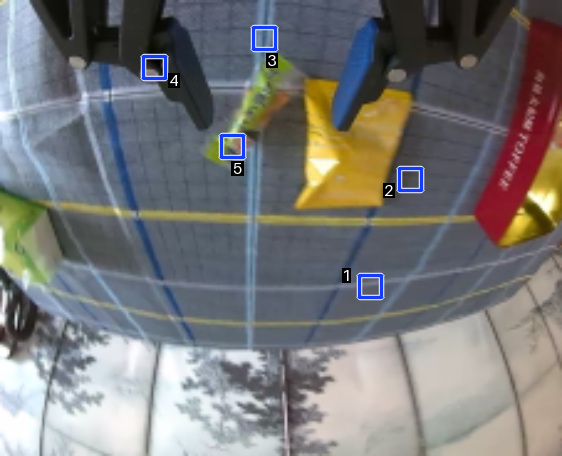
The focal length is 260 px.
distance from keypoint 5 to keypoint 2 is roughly 15 cm
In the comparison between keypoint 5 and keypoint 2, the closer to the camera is keypoint 5.
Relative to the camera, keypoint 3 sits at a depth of 12 cm.
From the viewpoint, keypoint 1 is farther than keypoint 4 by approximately 26 cm.
